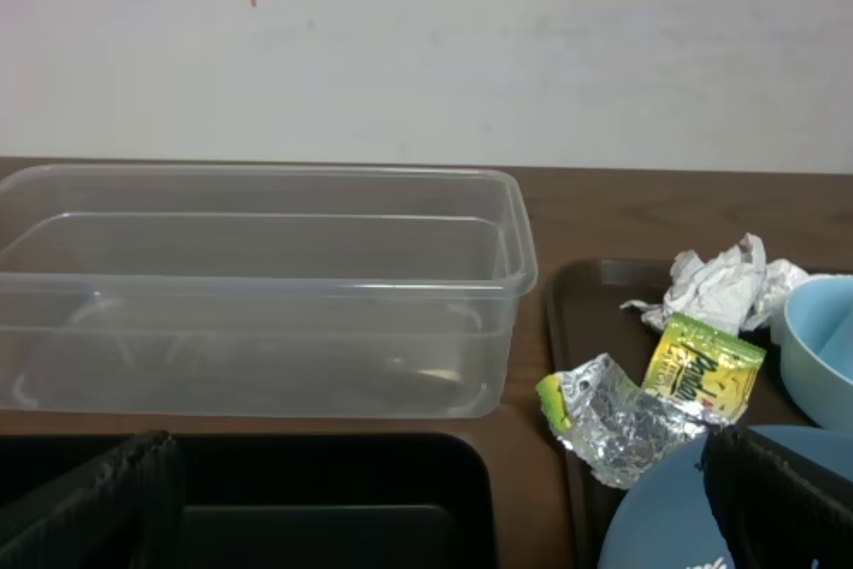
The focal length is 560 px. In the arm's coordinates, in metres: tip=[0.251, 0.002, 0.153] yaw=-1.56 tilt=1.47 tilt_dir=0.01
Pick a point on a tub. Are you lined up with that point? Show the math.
Tub: at (231, 286)
Where the gripper would land, going straight down: below the image
Error right in the image ≈ -0.094 m
Error up in the image ≈ 0.151 m
Image right, in the arm's axes = (cos(yaw), sin(yaw)) = (cos(-1.56), sin(-1.56)) = (0.011, -1.000)
Image up, in the arm's axes = (-sin(yaw), cos(yaw)) = (1.000, 0.011)
Move = error right × image right + error up × image up = -0.094 × (0.011, -1.000) + 0.151 × (1.000, 0.011) = (0.150, 0.096) m
New position = tip + move = (0.251, 0.002) + (0.150, 0.096) = (0.401, 0.098) m
Distance to move = √(0.150² + 0.096²) = 0.178 m
Lined up (within 0.02 m)? 0.178 ≥ 0.02, so no
